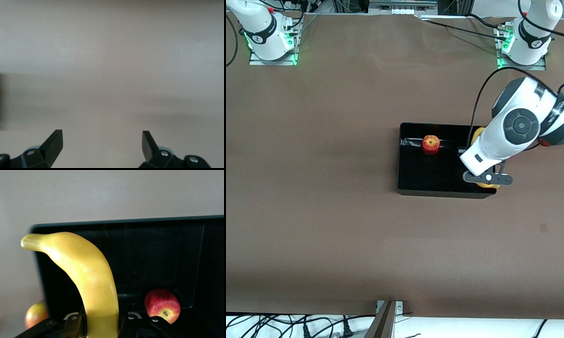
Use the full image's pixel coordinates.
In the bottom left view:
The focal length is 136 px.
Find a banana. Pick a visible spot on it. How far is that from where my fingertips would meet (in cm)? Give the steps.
Where the fingertips would meet: pixel (104, 306), depth ~ 16.4 cm
Banana: pixel (89, 282), depth ~ 11.1 cm
Ahead = object depth - fingertip depth = 11.1 - 16.4 = -5.3 cm
Right of the fingertips ~ -0.9 cm
Down from the fingertips ~ -4.1 cm
Total distance = sqrt(ahead**2 + right**2 + down**2) = sqrt((-5.3)**2 + (-0.9)**2 + (-4.1)**2) = 6.8 cm
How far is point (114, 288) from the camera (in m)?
0.122
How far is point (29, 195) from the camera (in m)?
0.255
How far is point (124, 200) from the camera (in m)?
0.267
